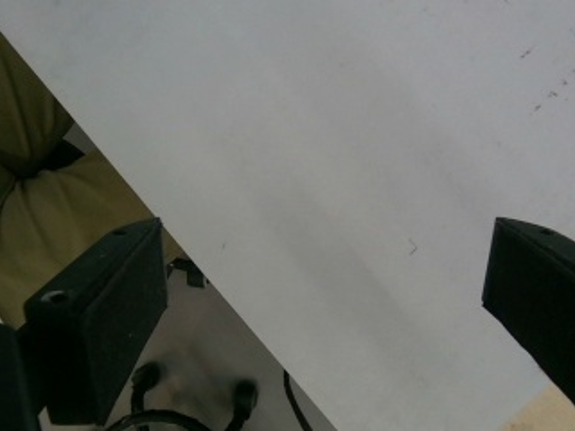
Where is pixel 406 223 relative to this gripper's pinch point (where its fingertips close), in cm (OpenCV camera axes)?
(5.9, -0.2, 11.1)

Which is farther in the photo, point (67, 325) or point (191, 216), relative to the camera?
point (191, 216)

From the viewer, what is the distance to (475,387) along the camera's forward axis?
21.6cm

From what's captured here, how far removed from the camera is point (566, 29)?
0.220 meters

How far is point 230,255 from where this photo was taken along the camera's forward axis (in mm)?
232

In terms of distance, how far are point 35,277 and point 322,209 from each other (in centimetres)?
28.0

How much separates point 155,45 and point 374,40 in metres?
0.134

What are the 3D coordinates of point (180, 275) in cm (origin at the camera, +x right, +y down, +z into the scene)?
(-25.5, 14.4, 93.4)

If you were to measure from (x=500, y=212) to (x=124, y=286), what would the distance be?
209 millimetres

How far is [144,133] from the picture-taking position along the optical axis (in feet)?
0.788

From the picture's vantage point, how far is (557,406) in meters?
0.211

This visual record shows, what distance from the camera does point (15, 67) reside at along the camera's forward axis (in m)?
0.423

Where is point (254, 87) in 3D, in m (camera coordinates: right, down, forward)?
(-0.020, -0.077, 0.235)

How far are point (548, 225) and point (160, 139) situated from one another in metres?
0.230

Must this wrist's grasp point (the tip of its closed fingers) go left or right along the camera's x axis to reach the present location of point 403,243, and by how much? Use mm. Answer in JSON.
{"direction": "right", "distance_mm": 57}

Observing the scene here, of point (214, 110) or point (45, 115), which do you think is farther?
point (45, 115)

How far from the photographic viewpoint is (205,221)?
23.4 cm

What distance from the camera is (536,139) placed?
0.219 metres

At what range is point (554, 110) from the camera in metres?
0.219

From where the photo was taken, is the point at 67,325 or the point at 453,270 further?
the point at 453,270

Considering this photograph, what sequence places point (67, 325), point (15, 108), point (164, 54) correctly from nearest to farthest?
1. point (67, 325)
2. point (164, 54)
3. point (15, 108)

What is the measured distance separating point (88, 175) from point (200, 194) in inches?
8.03

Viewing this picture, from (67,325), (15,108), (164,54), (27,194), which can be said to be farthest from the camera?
(15,108)

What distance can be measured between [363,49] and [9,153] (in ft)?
1.353

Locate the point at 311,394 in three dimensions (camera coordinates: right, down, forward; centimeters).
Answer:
(1.4, 10.3, 22.4)

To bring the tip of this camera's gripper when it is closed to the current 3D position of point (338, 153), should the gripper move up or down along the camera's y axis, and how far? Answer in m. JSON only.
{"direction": "up", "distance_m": 0.043}

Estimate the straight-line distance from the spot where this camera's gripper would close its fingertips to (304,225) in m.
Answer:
0.116
